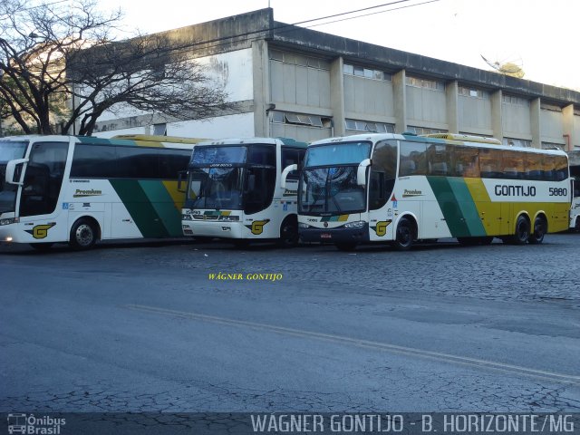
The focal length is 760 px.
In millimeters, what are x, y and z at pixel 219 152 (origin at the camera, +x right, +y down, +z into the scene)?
(-2260, -2085, 24578)

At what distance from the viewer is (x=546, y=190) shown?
29203 mm

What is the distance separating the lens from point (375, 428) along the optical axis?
5270 mm

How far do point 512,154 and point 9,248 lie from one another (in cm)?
1831

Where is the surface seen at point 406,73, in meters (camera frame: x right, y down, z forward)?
(6.98, -8.62, 45.81)

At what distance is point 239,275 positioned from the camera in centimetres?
1677

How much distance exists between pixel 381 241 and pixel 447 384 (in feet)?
53.4

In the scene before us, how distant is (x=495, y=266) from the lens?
18031 millimetres

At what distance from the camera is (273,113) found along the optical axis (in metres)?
37.5

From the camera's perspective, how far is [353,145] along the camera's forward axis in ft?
73.6

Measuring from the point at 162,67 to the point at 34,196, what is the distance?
998 cm

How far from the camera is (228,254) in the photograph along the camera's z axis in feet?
74.7

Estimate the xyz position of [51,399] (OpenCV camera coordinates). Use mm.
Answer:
(-1909, 1452, 6105)

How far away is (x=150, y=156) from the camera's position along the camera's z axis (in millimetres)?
26656

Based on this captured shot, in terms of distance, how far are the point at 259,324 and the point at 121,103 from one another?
3183 cm

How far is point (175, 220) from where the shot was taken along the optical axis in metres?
27.5

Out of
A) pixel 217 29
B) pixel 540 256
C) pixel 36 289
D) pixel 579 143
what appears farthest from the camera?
pixel 579 143

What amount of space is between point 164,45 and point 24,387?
26.6 metres

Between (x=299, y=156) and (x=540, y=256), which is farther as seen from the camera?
(x=299, y=156)

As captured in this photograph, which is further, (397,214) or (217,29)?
(217,29)

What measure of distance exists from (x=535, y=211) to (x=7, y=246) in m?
19.7

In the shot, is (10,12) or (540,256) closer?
(540,256)

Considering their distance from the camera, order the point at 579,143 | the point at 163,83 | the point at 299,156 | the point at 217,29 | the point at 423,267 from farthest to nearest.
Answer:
the point at 579,143 > the point at 217,29 > the point at 163,83 > the point at 299,156 > the point at 423,267
